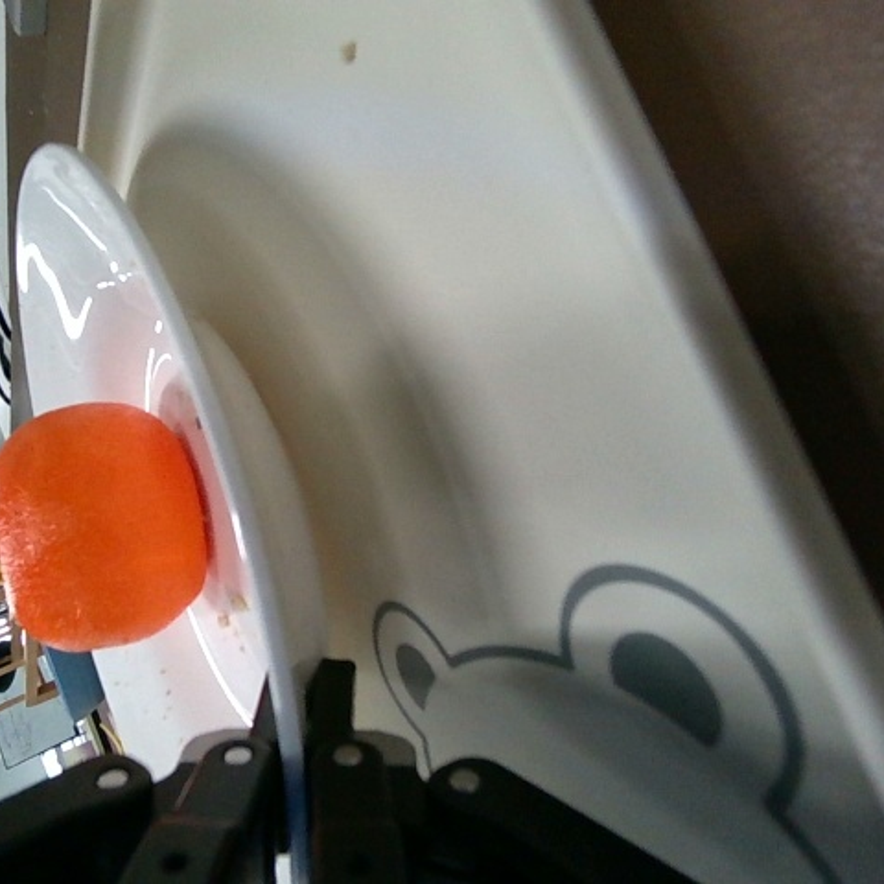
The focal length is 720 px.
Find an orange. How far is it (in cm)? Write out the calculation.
Location: (93, 487)
Endpoints: (75, 405), (122, 643)
Size in the image = √((122 − 75)² + (643 − 405)²) = 243 px
Physical size ≈ 6.4 cm
Distance = focal length × physical size ÷ size in the image = 720 × 6.4 ÷ 243 = 19.0 cm
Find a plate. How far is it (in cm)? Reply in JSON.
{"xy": [109, 336], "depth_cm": 22.2}
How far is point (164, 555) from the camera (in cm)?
18.6
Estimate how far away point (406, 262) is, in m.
0.117
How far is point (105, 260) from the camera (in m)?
0.199
